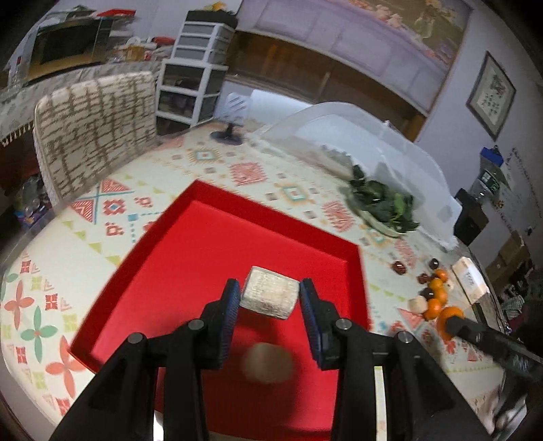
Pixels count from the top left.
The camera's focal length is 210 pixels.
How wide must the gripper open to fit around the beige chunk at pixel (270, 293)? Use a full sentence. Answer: To fit around the beige chunk at pixel (270, 293), the fingers should spread 3.0 cm.
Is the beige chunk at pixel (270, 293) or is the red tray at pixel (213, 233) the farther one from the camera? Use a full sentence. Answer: Of the beige chunk at pixel (270, 293) and the red tray at pixel (213, 233), the one sitting further away is the red tray.
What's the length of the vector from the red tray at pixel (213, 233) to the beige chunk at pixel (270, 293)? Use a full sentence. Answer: The segment joining the red tray at pixel (213, 233) and the beige chunk at pixel (270, 293) has a length of 14.3 cm.
